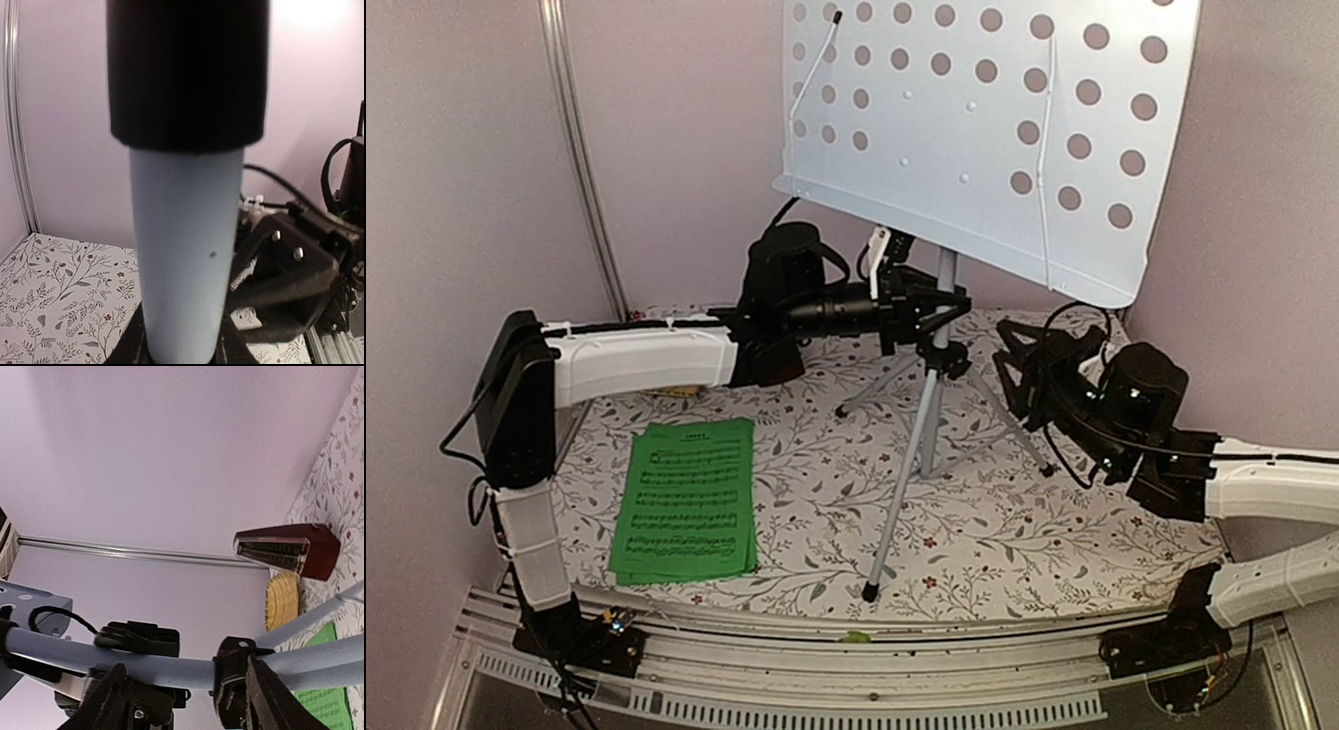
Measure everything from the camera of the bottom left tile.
A grasp on the reddish-brown pyramid metronome at (288, 551) requires a jaw opening of about 8.6 cm.
The range from the camera to the reddish-brown pyramid metronome at (288, 551) is 48.8 cm.
